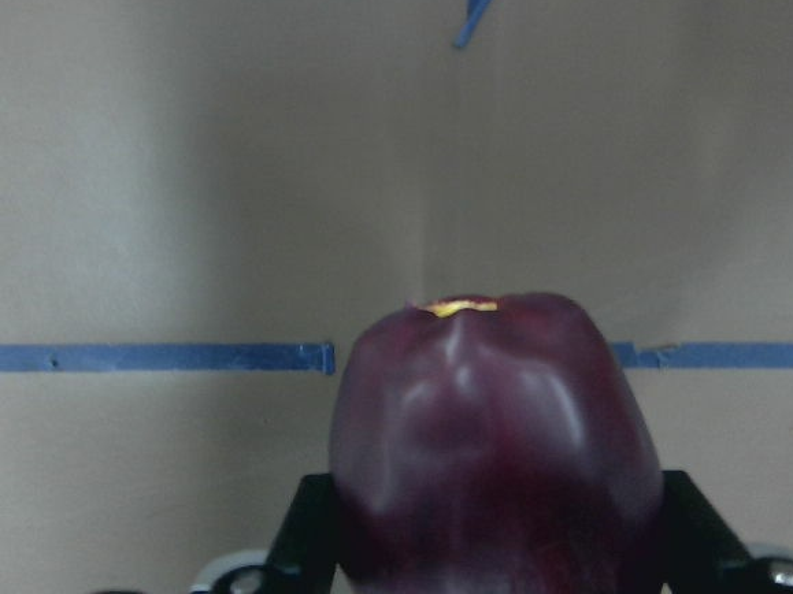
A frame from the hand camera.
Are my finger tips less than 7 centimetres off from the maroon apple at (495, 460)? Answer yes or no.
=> Yes.
